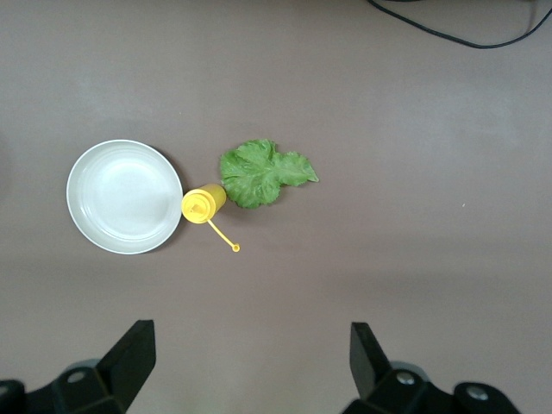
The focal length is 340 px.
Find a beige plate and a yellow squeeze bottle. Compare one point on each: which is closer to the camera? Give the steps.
Beige plate: at (124, 197), depth ≈ 59.1 cm
Yellow squeeze bottle: at (202, 203), depth ≈ 44.9 cm
Comparison: 44.9 < 59.1
Closer to the camera: yellow squeeze bottle
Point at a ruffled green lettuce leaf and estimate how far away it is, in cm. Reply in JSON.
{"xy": [263, 173], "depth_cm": 58.1}
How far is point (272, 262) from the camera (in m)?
0.620
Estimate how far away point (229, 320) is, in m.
0.636
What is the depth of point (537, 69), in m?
0.577
